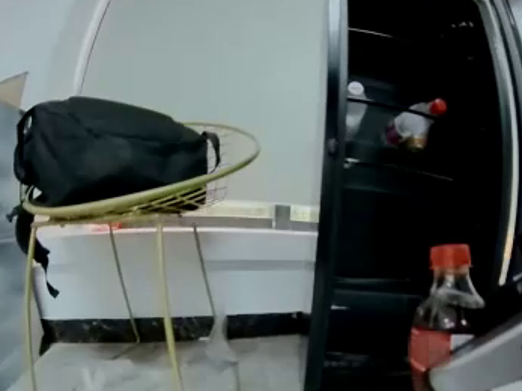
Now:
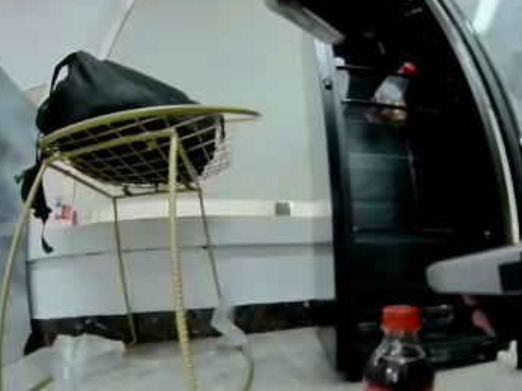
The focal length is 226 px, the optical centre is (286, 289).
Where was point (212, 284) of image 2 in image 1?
[205, 296]
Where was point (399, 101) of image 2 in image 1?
[419, 135]
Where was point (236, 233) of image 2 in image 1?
[229, 249]
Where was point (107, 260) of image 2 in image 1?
[107, 270]
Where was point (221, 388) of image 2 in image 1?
out of view
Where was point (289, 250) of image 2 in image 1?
[280, 265]
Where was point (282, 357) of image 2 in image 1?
[262, 377]
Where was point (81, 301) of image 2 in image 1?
[86, 303]
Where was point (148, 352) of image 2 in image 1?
[150, 357]
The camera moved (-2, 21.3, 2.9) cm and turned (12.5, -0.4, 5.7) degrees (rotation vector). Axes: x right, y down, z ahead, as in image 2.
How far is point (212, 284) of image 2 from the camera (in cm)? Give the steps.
In image 1: (205, 296)
Lens distortion: small
Corrected for the turn = (205, 296) rotated by (-12.5, 0.4, -5.7) degrees = (208, 355)
Parallax in y = 355 - 284 = 71 px
Pixels from centre = 355 - 289 = 66 px
Depth = (focal length × move down - pixels from centre × move ahead) / parallax = (226 × 21.3 - 66 × 2.9) / 71 = (4813.8 - 191.4) / 71 = 4622.4 / 71 = 65.1 cm
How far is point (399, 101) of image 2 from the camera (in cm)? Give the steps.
In image 1: (419, 135)
Lens distortion: too large to triangulate
Estimated depth ≈ 47.6 cm
